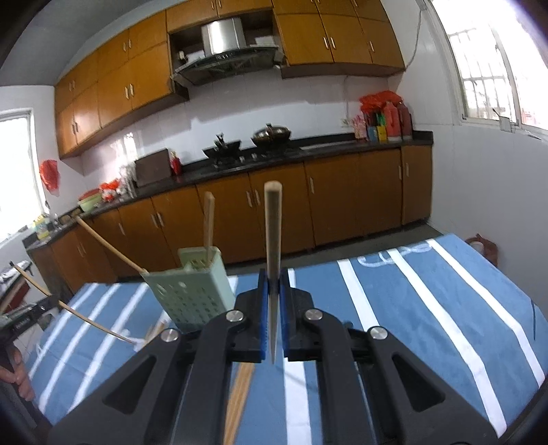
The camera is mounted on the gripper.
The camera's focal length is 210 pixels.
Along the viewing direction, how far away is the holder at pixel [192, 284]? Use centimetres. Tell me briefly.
It's 28 centimeters away.
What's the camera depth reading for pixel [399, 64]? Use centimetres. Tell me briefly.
121 centimeters, roughly.
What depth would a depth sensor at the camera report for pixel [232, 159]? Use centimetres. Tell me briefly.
Maybe 157 centimeters.
